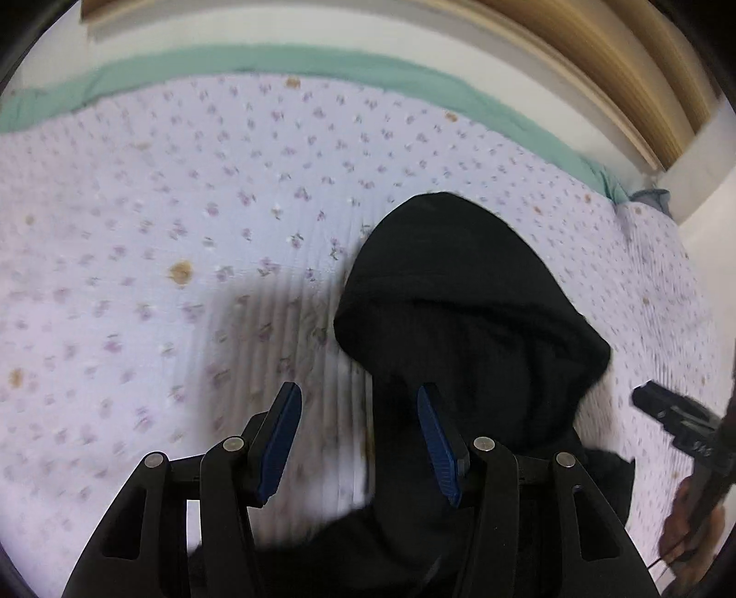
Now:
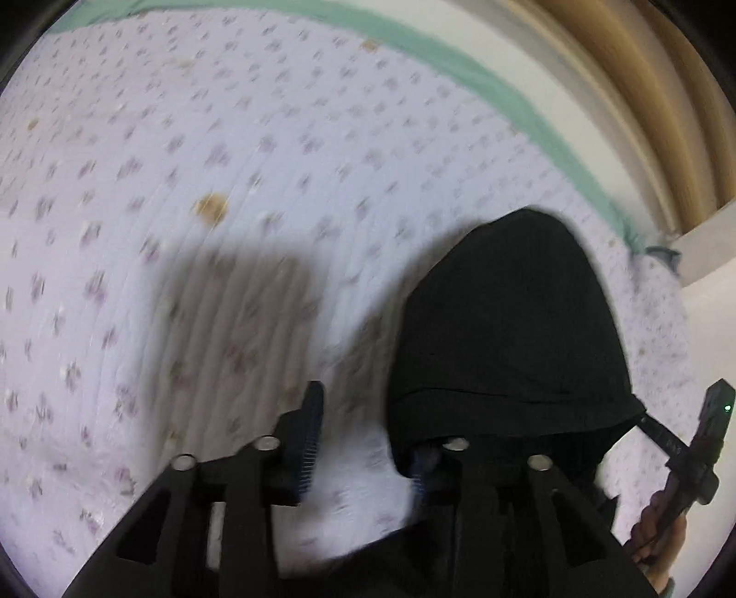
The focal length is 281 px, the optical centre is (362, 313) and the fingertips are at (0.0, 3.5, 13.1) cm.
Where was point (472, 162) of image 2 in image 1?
[410, 162]
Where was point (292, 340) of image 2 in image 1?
[254, 356]
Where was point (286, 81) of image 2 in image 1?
[226, 140]
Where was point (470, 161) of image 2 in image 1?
[408, 161]
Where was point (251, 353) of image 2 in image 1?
[225, 370]
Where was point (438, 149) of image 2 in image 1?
[372, 161]
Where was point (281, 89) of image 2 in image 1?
[222, 149]
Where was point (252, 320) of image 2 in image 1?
[222, 347]
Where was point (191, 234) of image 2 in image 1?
[170, 294]
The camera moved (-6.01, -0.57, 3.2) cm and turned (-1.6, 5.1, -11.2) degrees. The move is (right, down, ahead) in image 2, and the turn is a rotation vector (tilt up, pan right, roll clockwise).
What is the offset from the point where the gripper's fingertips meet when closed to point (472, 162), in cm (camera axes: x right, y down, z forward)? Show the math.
Match in image 1: (410, 162)
Lens distortion: too large to triangulate
Depth ≈ 25.8 cm
Right of the camera ≈ 12.0 cm
Down from the camera ≈ -16.5 cm
From the fingertips = (right, down, depth) - fingertips = (12.0, -16.5, 25.8) - (0.0, 3.5, 13.1) = (12.0, -20.0, 12.7) cm
Between the fingers? no
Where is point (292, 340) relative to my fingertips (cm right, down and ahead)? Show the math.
Match in image 1: (254, 356)
Lens distortion: too large to triangulate
Depth ≈ 14.8 cm
Right of the camera = (x - centre x) * depth / focal length = (292 - 362) * 14.8 / 281 = -3.7 cm
Down from the camera = (y - centre y) * depth / focal length = (340 - 313) * 14.8 / 281 = 1.4 cm
From the fingertips = (right, down, depth) - fingertips = (-3.7, 1.4, 14.8) - (0.0, 3.5, 13.1) = (-3.7, -2.1, 1.7) cm
Between the fingers? no
